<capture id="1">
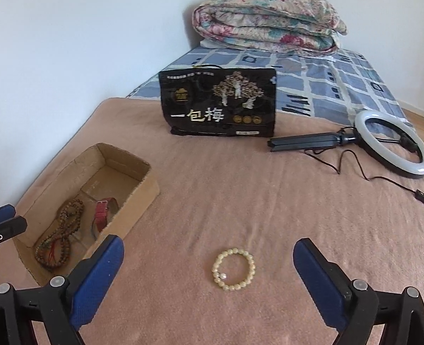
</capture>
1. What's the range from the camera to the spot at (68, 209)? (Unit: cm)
34.6 cm.
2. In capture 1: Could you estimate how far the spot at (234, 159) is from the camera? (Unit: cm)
41.5 cm.
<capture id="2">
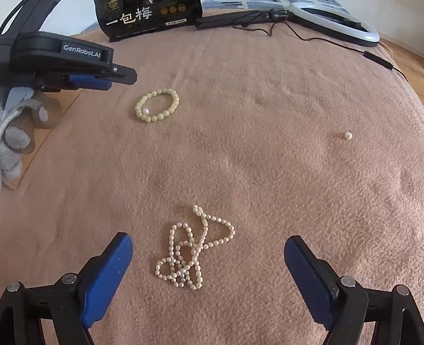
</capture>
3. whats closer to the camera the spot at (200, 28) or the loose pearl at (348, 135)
The loose pearl at (348, 135).
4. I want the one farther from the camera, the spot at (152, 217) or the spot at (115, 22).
The spot at (115, 22).
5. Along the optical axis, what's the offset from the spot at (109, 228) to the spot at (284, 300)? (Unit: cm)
-4.2 cm.
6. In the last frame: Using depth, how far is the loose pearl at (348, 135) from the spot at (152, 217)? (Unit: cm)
22.4 cm.
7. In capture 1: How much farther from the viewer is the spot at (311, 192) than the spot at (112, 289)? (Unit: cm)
9.2 cm.
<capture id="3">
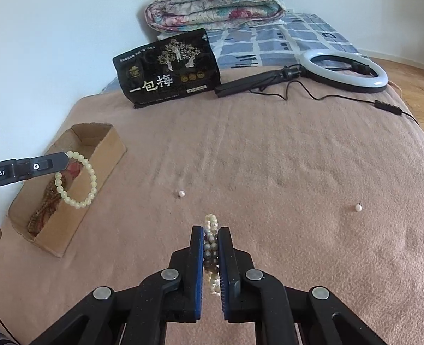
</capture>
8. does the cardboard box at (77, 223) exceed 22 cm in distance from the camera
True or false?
True.
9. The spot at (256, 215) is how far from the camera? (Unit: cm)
26.2 cm.
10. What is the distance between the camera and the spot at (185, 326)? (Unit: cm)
19.0 cm.
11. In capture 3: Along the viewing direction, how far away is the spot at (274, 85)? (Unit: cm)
45.5 cm.
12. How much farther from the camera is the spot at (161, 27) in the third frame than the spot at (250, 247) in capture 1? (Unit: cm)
65.4 cm.
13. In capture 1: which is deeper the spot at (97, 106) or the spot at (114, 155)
The spot at (97, 106).
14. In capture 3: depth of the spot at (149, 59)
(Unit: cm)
43.7 cm.
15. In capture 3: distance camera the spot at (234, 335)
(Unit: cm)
17.5 cm.
